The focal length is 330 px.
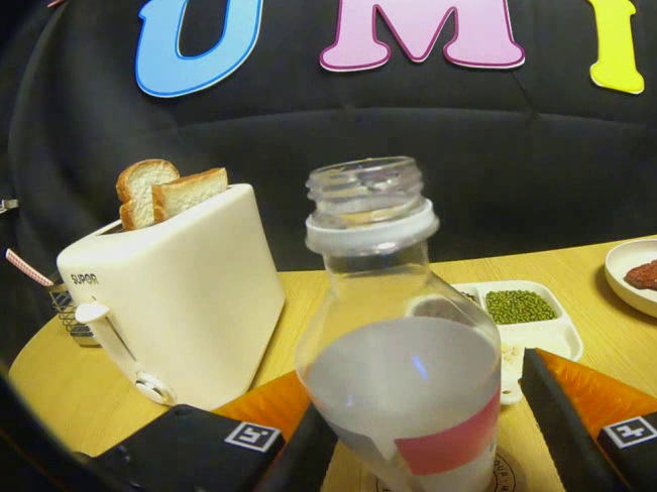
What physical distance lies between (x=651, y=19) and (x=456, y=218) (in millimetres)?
761

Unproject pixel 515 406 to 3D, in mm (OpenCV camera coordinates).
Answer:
(121, 139, 185)

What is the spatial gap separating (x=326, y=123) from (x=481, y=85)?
0.873ft

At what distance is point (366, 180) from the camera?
0.270 feet

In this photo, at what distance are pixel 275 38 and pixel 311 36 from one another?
0.210 ft

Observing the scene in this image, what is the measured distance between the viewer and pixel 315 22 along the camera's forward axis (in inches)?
17.00

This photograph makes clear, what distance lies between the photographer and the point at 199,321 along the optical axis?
0.222 metres

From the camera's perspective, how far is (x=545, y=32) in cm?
37.5

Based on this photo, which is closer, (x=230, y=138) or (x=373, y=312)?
(x=373, y=312)

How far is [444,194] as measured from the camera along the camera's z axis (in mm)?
514

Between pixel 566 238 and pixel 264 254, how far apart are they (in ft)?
1.797

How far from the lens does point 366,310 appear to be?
0.092 metres

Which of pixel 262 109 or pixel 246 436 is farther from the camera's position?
pixel 262 109

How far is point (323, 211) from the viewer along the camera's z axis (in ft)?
0.288

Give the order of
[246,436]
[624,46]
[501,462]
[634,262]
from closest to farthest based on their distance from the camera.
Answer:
[246,436], [501,462], [634,262], [624,46]

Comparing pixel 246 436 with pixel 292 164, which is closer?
pixel 246 436

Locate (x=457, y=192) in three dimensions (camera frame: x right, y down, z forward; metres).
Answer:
(0.211, -0.103, 0.510)

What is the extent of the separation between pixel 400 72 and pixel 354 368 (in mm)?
513

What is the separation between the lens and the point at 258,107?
49.6cm

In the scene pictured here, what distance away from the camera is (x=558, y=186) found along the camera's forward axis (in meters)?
0.482

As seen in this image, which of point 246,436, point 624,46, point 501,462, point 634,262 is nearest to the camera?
point 246,436

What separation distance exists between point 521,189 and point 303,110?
0.404 meters

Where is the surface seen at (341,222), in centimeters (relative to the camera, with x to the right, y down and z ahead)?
(0.3, -0.7, 8.5)
